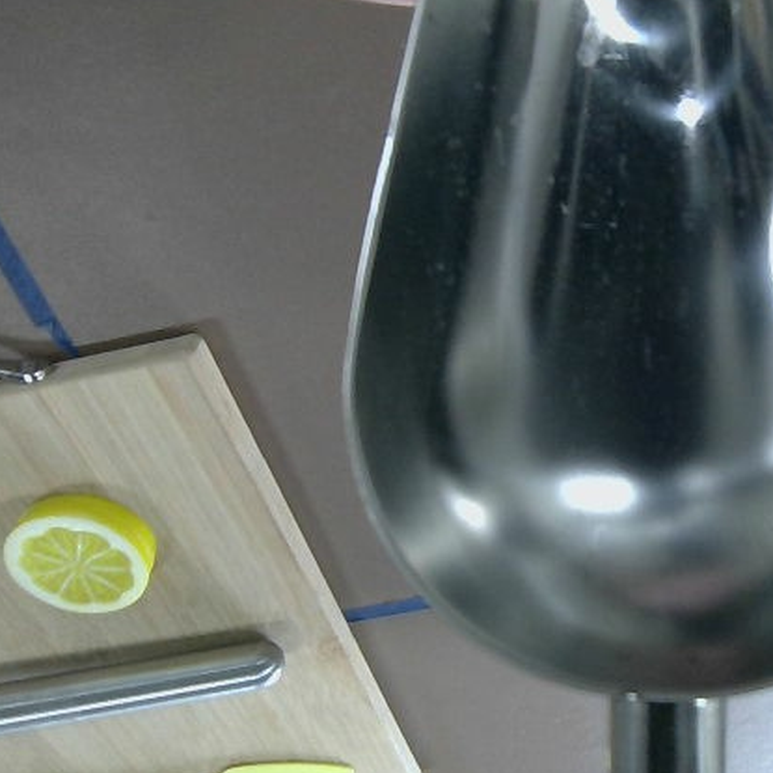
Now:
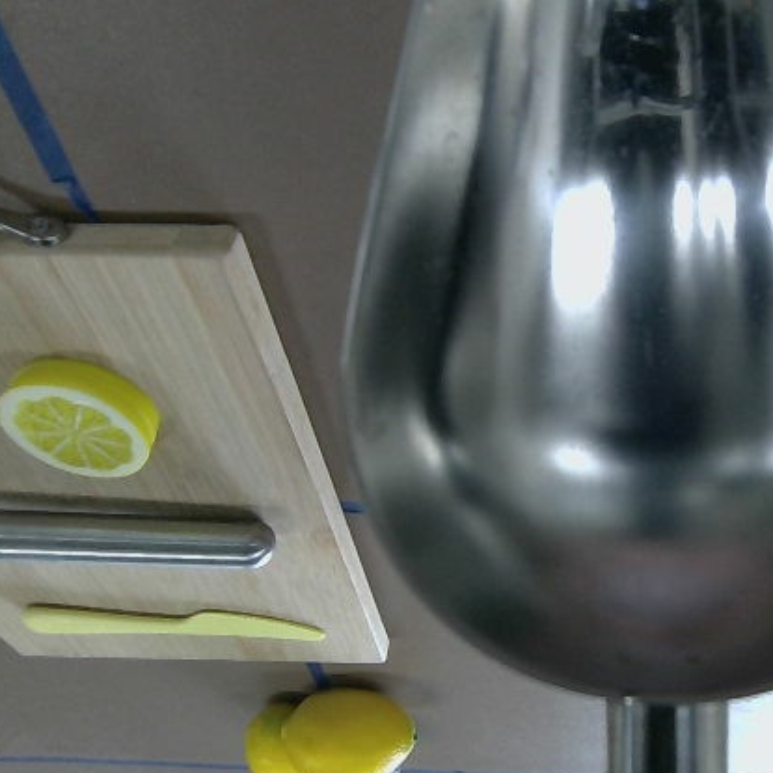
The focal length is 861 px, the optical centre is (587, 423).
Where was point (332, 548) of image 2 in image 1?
[341, 659]
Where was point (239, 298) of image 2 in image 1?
[209, 396]
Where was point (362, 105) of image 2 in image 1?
[286, 195]
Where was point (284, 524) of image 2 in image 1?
[289, 639]
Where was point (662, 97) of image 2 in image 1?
moved
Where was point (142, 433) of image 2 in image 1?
[140, 554]
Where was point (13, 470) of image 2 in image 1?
[28, 634]
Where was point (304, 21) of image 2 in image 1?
[225, 132]
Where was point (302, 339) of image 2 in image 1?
[275, 436]
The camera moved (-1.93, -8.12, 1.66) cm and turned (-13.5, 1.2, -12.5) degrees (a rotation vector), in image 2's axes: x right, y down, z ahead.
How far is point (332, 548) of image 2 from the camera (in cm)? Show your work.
Match in image 1: (341, 659)
Lens distortion: small
With the camera's turn undone = (341, 659) rotated by (13.5, -1.2, 12.5) degrees = (306, 394)
Parallax in y = 394 - 548 = -154 px
Pixels from centre = 394 - 423 = -29 px
Depth = (focal length * move down - pixels from centre * move ahead) / parallax = (861 * (-8.12) - (-29) * 1.66) / (-154) = (-6991.32 - (-48.14)) / (-154) = -6943.18 / (-154) = 45.1 cm
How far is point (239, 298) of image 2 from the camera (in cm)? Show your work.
Match in image 1: (209, 396)
Lens distortion: small
With the camera's turn undone = (209, 396) rotated by (13.5, -1.2, 12.5) degrees = (207, 98)
Parallax in y = 98 - 298 = -200 px
Pixels from centre = 98 - 423 = -325 px
Depth = (focal length * move down - pixels from centre * move ahead) / parallax = (861 * (-8.12) - (-325) * 1.66) / (-200) = (-6991.32 - (-539.5)) / (-200) = -6451.82 / (-200) = 32.3 cm
